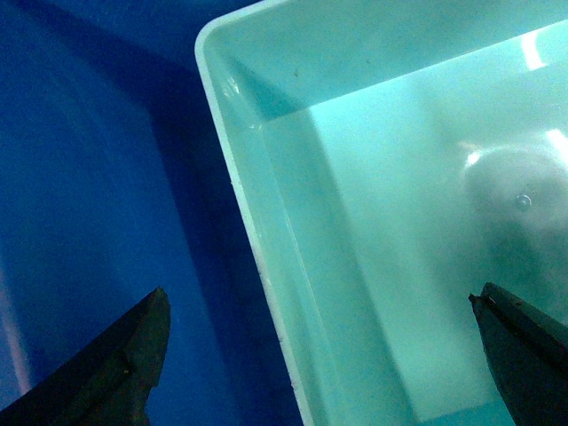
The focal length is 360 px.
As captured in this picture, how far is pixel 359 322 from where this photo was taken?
0.765 feet

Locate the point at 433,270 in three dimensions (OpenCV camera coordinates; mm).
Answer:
(93, 33, 236)

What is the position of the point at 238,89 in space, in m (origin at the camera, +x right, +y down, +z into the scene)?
(-0.027, -0.066, 0.180)

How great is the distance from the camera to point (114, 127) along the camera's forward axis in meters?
0.172

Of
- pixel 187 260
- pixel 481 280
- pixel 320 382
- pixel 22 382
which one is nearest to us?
pixel 22 382

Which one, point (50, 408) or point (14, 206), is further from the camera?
point (14, 206)

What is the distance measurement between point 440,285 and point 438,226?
0.039 m

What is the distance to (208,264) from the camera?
22.0cm

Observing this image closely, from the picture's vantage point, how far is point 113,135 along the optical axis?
0.556 ft

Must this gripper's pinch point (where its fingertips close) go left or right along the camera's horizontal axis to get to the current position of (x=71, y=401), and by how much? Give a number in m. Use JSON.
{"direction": "left", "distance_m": 0.047}

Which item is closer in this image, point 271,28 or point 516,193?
point 271,28

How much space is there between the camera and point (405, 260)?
9.40 inches

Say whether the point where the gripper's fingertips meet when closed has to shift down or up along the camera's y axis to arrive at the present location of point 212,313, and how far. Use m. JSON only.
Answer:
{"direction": "down", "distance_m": 0.030}

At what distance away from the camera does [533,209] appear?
9.06 inches

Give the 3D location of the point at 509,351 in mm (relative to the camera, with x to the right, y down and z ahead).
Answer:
(53, 32, 87)

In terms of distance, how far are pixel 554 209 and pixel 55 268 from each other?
0.268m

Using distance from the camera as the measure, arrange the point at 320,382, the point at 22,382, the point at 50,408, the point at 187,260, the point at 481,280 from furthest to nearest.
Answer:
the point at 481,280 > the point at 187,260 > the point at 320,382 > the point at 22,382 > the point at 50,408

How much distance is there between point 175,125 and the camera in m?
0.236

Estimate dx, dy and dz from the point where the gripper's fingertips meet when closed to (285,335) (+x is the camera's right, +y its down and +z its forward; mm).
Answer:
(-11, 21, 35)

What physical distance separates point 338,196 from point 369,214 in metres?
0.024

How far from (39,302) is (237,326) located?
14.3 cm

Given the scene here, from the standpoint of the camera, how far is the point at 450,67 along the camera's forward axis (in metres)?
0.242

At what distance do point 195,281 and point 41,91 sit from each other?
0.364 feet

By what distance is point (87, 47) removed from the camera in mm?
159

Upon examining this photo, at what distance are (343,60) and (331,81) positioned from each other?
0.022m

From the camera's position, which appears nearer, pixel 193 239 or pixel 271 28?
pixel 271 28

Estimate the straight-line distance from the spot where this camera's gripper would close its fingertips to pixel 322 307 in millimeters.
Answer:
138
